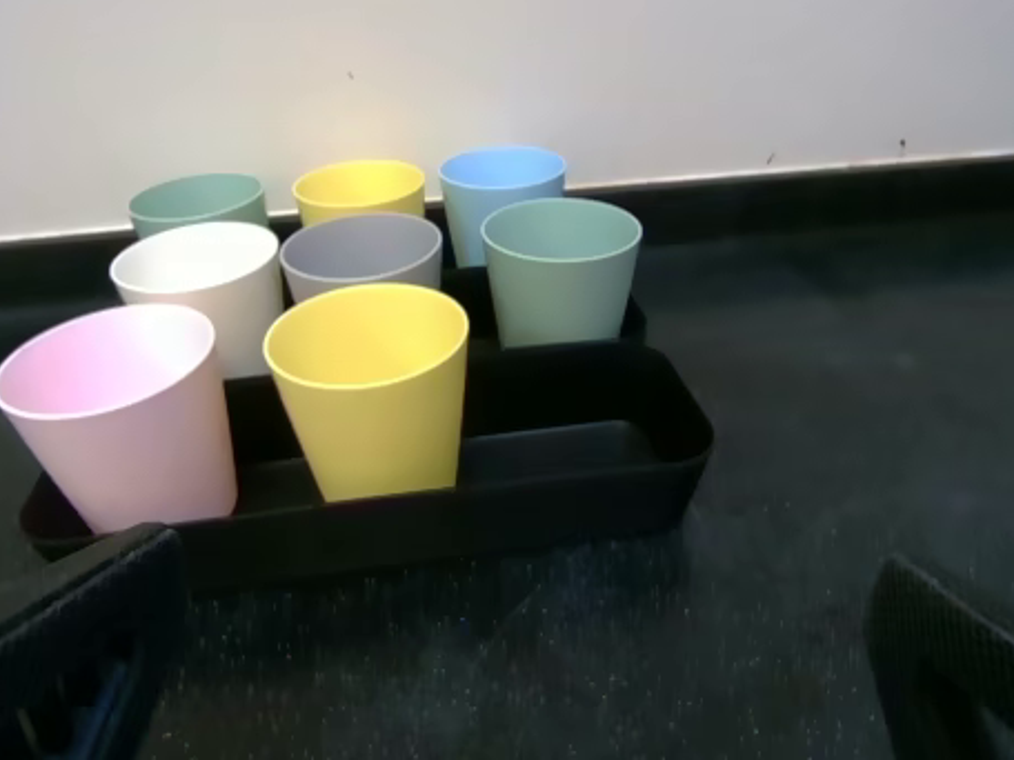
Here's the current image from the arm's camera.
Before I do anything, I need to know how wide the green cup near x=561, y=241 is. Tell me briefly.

6.6 cm, roughly.

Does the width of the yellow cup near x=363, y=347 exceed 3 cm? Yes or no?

yes

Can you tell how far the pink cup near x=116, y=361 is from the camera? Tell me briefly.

About 28.9 cm from the camera.

